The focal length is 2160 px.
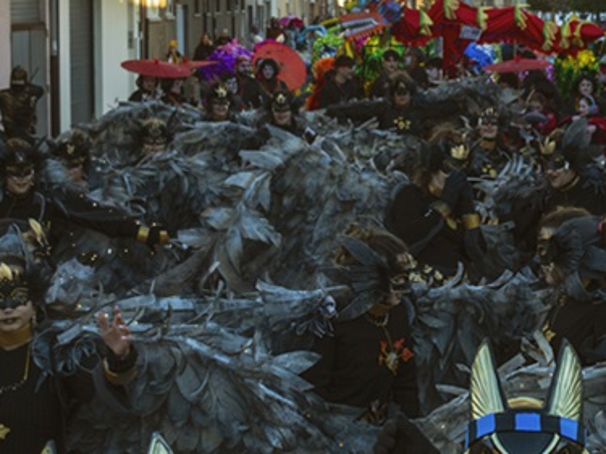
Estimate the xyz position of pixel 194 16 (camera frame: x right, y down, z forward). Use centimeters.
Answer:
(-281, -547, 5648)

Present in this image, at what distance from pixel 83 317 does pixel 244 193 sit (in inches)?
205

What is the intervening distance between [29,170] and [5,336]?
4.02 m

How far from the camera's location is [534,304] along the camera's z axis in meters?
9.57

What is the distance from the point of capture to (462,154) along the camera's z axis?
1268 centimetres

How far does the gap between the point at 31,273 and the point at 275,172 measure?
18.5ft

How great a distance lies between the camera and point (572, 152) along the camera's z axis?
1244cm

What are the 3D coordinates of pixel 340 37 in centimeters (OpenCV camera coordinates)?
(49, -247, 2825)

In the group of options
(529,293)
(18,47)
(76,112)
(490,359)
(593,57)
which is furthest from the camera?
(76,112)

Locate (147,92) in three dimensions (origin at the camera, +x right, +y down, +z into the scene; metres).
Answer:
(-1.54, -1.33, 21.55)

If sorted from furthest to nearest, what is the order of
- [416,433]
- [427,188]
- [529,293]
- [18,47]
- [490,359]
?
[18,47], [427,188], [529,293], [416,433], [490,359]

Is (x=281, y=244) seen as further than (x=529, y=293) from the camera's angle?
Yes

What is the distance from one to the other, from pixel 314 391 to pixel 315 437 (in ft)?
1.32

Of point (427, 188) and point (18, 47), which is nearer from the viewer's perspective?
point (427, 188)

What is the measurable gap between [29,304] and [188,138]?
8010mm

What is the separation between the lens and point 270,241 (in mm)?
12304

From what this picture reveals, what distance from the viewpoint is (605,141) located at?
18.6 metres

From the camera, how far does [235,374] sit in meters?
7.62

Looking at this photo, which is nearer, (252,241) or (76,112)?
(252,241)

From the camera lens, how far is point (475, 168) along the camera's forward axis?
44.7ft

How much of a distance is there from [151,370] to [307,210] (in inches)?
215

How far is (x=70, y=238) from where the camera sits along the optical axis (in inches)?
451

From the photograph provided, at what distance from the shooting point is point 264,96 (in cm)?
2037
